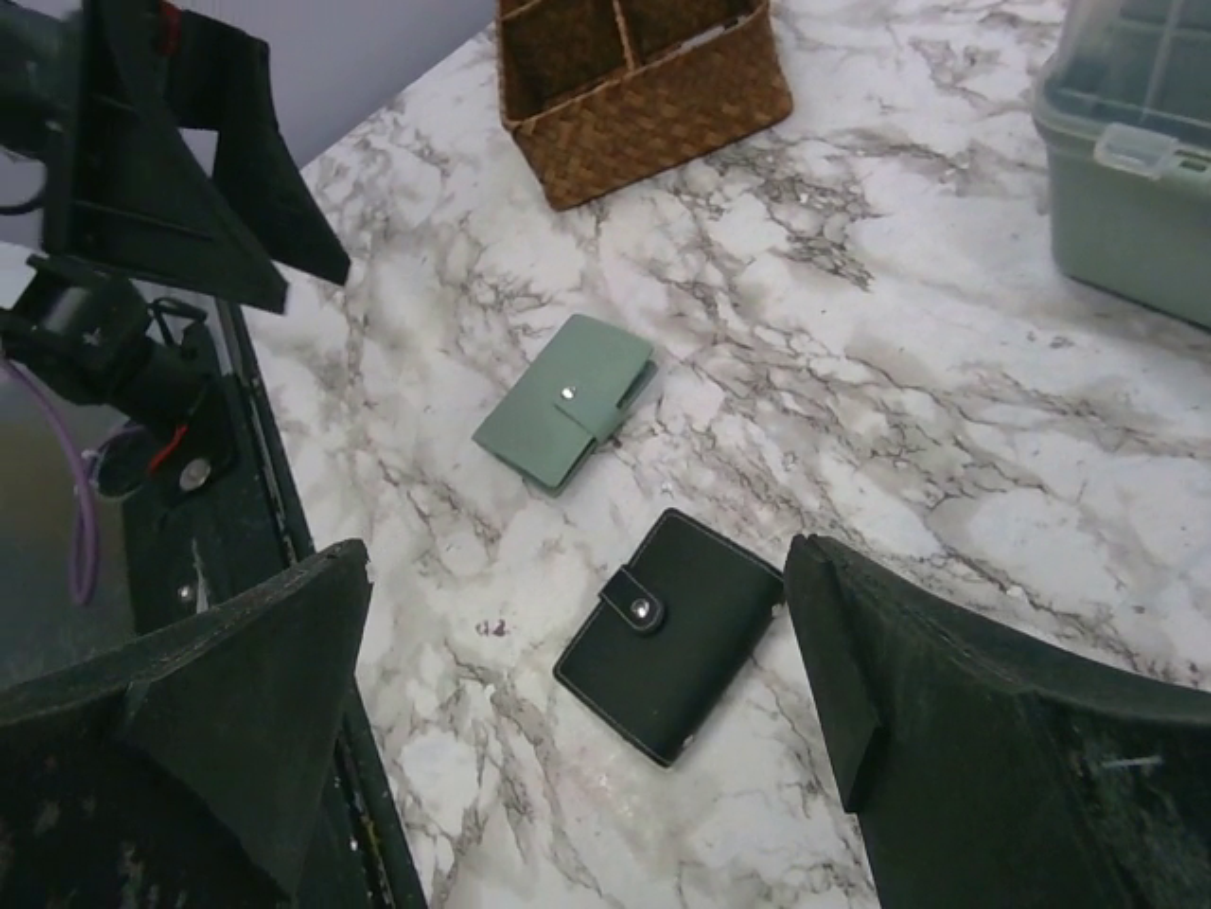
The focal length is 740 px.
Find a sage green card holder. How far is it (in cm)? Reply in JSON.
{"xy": [578, 389], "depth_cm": 44.7}
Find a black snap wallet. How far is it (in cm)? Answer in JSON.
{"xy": [684, 614], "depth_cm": 35.4}
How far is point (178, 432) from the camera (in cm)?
60.5
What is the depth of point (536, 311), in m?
0.52
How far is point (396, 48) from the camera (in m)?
0.77
